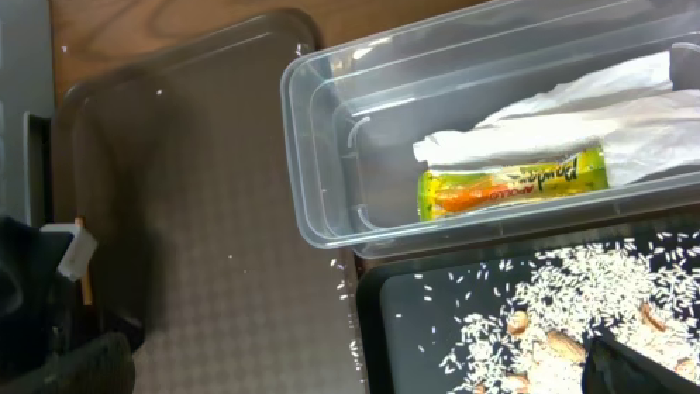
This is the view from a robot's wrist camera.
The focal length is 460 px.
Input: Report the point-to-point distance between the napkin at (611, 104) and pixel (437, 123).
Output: About 5.1 inches, straight-line.
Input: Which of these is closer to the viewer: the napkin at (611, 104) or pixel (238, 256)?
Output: The napkin at (611, 104), it seems.
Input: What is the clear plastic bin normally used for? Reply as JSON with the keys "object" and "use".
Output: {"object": "clear plastic bin", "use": "storing or holding items"}
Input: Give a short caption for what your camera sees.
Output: Trays, a plastic bin and scattered grains
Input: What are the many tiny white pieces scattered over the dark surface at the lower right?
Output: Grains that look like rice
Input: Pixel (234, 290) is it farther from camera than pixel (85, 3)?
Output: No.
